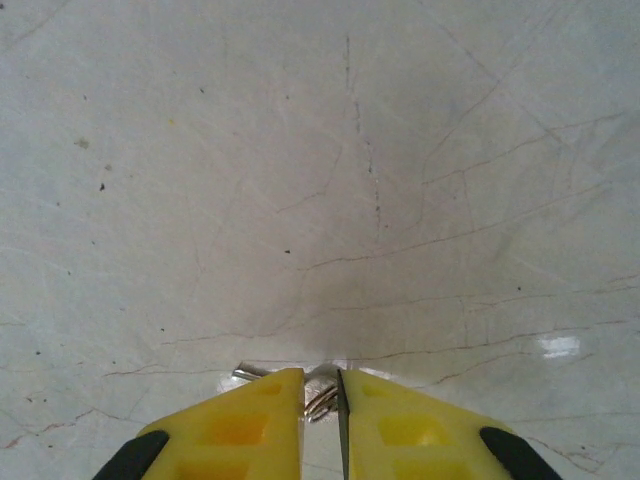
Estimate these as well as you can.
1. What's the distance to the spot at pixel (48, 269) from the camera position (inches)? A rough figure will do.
Approximately 5in.
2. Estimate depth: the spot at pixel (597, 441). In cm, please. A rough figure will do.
Approximately 9cm.
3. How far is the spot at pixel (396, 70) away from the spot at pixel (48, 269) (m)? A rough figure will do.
Approximately 0.12m.
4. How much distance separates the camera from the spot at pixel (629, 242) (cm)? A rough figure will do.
Approximately 8cm.
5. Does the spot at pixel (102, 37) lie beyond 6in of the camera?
Nope.
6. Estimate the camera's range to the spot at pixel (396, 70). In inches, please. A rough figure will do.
Approximately 3in.
